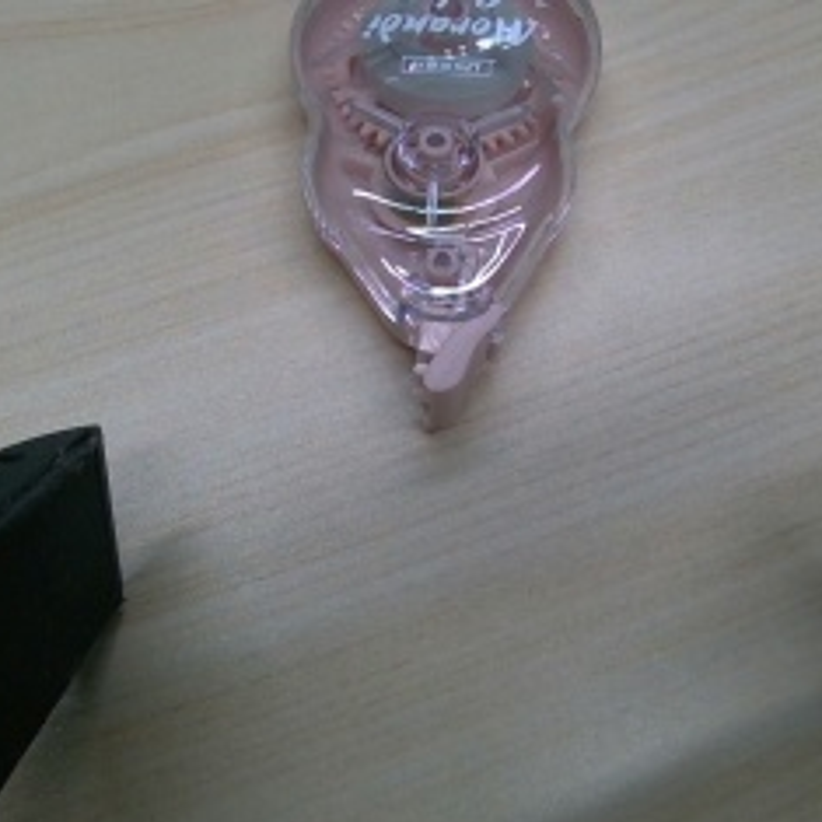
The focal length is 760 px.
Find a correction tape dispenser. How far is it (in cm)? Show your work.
Pixel: (445, 82)
Opposite edges: (313, 215), (564, 215)
Size in pixels = 564 − 313 = 251 px
Actual size ≈ 3.8 cm
Depth = focal length × actual size / size in pixels = 760 × 3.8 / 251 = 11.5 cm
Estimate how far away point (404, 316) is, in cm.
10.8
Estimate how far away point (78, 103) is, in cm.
13.7
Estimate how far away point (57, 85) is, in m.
0.139
